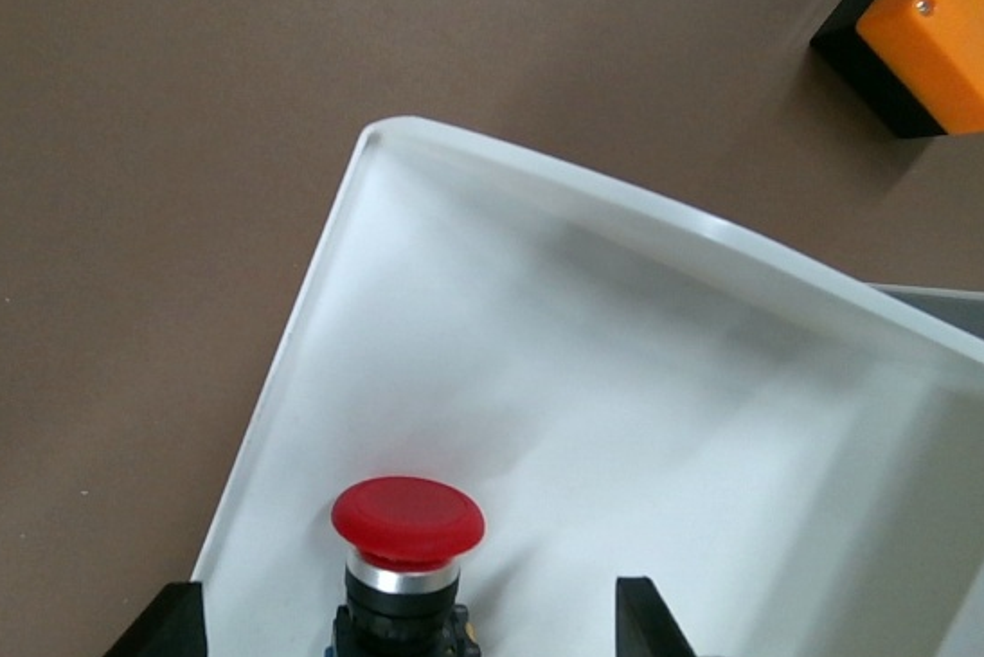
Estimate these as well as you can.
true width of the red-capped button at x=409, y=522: 0.036 m
